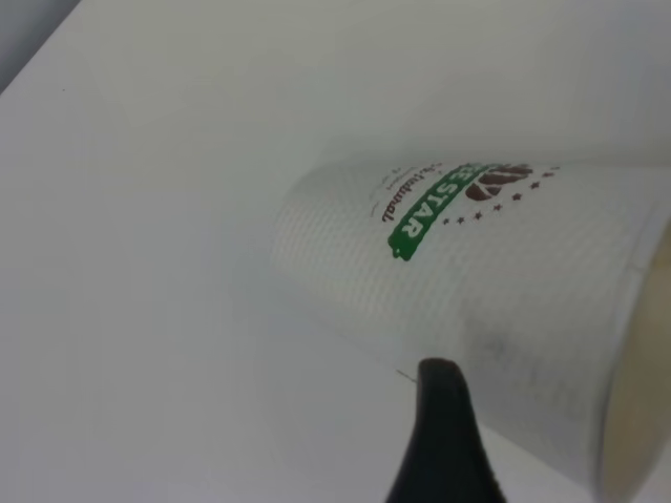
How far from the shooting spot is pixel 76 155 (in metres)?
0.38

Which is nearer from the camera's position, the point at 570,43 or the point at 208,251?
the point at 570,43

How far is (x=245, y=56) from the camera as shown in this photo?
0.31 m

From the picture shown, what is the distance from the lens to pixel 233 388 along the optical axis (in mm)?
318

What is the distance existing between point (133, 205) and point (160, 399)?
10.6 cm

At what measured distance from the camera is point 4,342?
0.43 metres

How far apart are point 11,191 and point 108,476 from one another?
0.624 feet

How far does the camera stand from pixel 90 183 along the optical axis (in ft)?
1.23

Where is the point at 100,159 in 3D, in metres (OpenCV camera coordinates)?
(-0.133, -0.052, 0.369)

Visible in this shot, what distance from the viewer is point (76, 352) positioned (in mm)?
386

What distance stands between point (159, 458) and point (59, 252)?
0.455 ft

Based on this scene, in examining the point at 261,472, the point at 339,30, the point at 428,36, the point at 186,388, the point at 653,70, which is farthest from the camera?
the point at 186,388

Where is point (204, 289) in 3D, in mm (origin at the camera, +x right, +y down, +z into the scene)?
(-67, 19, 327)

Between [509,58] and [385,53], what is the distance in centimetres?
5.3

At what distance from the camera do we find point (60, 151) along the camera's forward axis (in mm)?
388

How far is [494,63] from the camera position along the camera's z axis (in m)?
0.24

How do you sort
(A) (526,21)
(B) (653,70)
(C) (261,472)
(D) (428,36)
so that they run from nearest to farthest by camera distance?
(B) (653,70), (A) (526,21), (D) (428,36), (C) (261,472)

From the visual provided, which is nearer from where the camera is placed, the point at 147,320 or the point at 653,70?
the point at 653,70

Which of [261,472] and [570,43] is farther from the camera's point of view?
[261,472]

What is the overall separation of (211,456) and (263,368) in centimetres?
5.9

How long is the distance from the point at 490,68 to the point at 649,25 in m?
0.05

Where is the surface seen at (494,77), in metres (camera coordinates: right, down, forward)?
(0.060, -0.066, 0.244)

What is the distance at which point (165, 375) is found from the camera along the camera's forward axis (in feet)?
1.13
